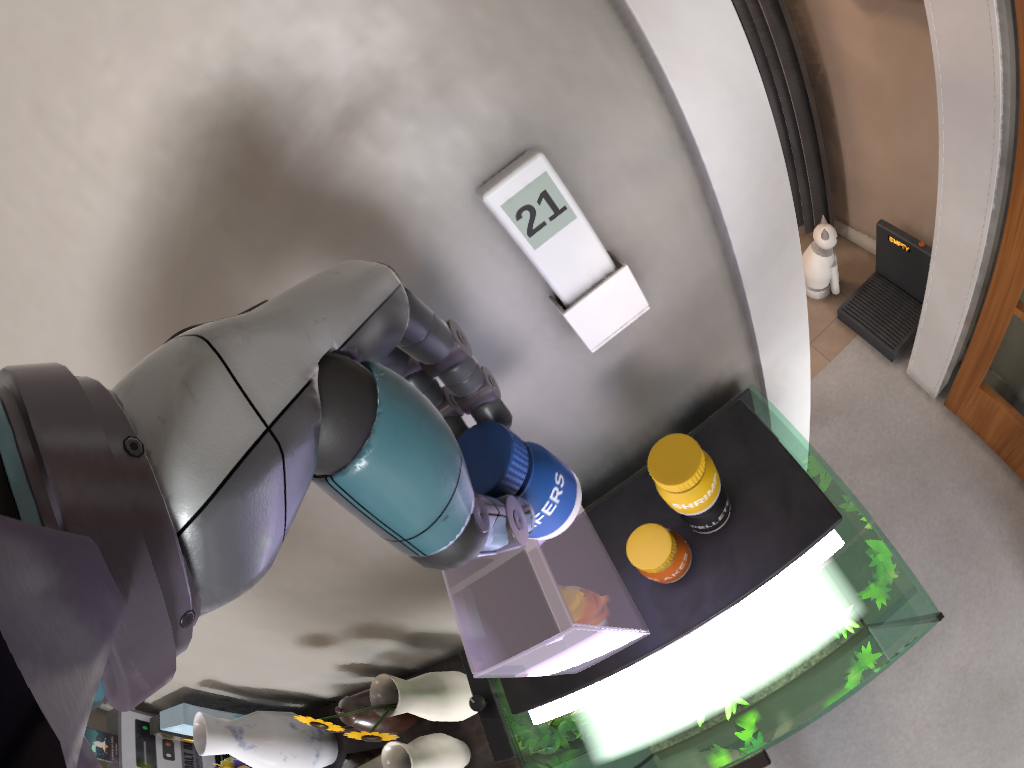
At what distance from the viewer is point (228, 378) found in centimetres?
6.8

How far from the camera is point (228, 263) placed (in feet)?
0.74

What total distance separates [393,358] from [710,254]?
0.973 feet

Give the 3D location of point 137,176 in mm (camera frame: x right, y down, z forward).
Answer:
(-230, -127, 167)

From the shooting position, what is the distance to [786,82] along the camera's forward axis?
115.4 centimetres

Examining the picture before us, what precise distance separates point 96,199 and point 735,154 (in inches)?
18.02

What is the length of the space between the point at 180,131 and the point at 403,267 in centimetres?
17.7

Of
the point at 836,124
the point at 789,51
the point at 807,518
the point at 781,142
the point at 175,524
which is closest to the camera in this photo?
the point at 175,524

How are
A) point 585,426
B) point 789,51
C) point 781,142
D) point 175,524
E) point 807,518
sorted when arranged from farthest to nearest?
point 781,142 → point 789,51 → point 585,426 → point 807,518 → point 175,524

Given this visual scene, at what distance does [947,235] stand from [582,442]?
1.22m

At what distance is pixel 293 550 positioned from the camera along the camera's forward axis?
42.3 centimetres

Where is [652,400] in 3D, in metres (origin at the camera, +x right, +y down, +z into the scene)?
(0.152, 0.018, 0.445)

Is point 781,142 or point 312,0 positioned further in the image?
point 781,142

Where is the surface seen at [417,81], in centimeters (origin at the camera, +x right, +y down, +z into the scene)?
(-5.5, -17.5, 19.9)

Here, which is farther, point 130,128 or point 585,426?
point 585,426

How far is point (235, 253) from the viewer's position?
8.84 inches

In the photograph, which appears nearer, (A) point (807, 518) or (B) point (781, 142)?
(A) point (807, 518)

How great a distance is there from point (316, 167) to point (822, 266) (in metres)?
1.94

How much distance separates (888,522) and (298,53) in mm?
1794

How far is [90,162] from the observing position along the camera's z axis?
0.14m

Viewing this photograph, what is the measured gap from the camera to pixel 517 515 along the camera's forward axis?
0.17 meters

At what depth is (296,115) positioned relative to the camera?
188mm

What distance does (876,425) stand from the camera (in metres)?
1.20
